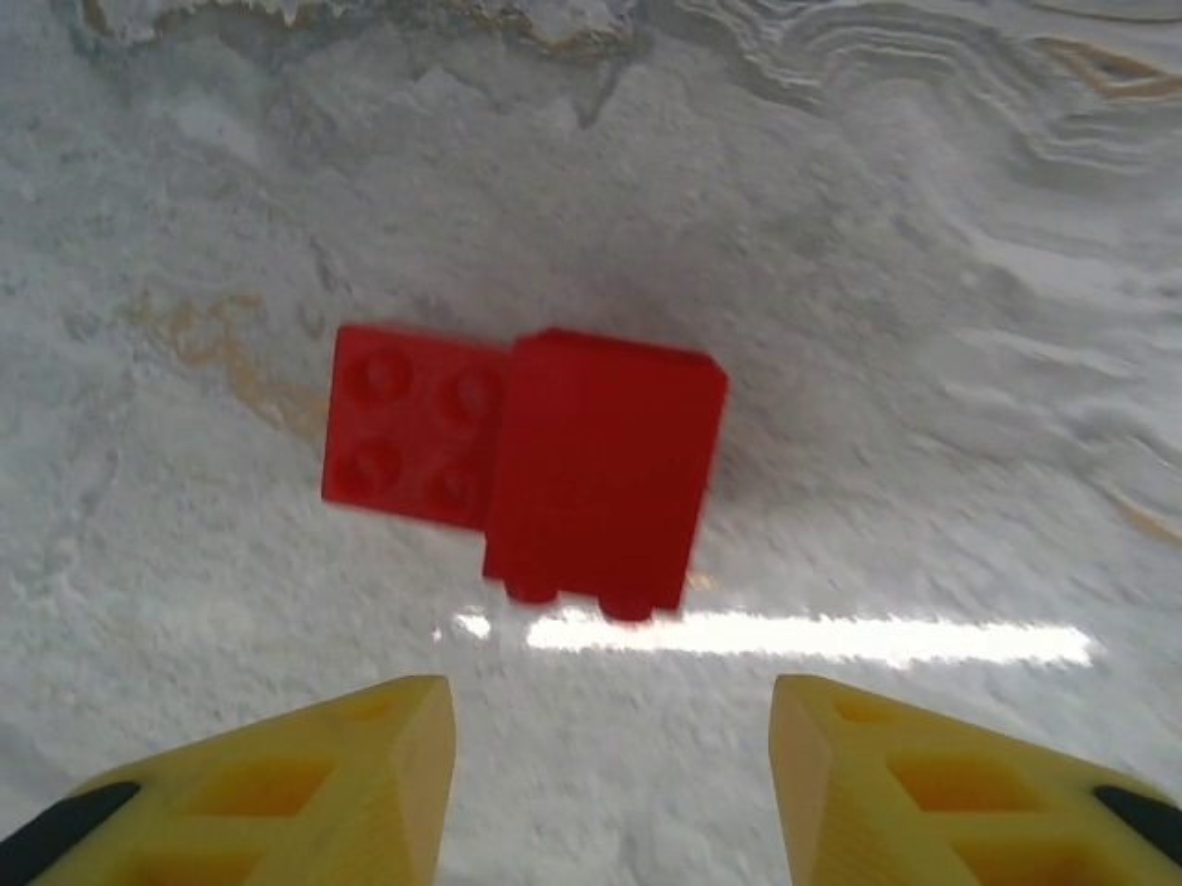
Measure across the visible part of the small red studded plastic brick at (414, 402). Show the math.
Real size ≈ 3.1 cm
Endpoints: (400, 513), (424, 334)
Apparent size = √((424 - 400)² + (513 - 334)²) = 181 px
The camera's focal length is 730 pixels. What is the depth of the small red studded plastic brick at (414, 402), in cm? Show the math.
Distance = focal length × real size / apparent size = 730 × 3.1 / 181 = 12.5 cm
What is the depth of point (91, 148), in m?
0.134
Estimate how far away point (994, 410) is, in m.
0.132
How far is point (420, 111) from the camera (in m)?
0.129
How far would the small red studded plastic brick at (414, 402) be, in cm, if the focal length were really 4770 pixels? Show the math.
Distance = focal length × real size / apparent size = 4770 × 3.1 / 181 = 81.7 cm
